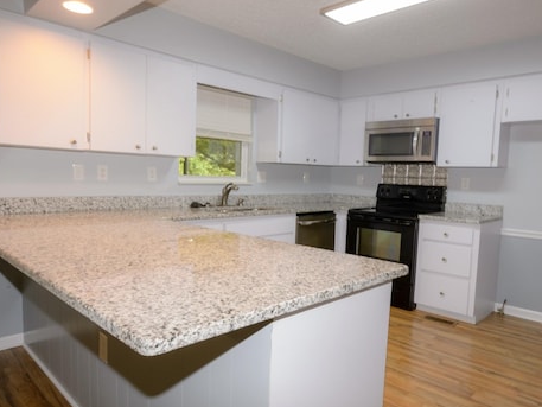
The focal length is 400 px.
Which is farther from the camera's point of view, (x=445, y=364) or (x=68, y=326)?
(x=445, y=364)

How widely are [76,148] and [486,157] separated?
3.32 m

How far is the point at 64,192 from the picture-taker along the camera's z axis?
2.86m

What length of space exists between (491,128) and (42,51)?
3.50m

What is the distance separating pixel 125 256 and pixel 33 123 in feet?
5.37

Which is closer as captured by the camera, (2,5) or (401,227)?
(2,5)

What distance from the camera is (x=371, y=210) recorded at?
411cm

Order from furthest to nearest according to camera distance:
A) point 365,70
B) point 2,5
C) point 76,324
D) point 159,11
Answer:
point 365,70 > point 159,11 > point 2,5 > point 76,324

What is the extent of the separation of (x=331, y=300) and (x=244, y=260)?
1.12ft

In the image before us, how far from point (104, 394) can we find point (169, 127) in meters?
1.98

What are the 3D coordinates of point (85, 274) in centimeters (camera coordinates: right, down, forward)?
(-50, 19, 108)

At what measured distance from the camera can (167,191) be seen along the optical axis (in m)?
3.45

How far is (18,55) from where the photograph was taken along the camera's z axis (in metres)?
2.39

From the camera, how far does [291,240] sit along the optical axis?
148 inches

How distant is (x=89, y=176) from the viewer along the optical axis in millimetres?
2975

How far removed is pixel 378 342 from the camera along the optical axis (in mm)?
1333

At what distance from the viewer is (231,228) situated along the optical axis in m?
3.24

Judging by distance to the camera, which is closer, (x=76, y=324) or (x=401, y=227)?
(x=76, y=324)

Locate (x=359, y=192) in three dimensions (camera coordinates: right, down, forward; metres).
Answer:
(1.06, -0.12, 4.78)

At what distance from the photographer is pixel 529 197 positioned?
3.56 m

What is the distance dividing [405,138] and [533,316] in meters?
2.00

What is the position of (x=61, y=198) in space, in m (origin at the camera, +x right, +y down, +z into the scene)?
(-1.48, -0.03, 2.84)

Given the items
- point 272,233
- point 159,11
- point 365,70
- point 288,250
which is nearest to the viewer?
point 288,250
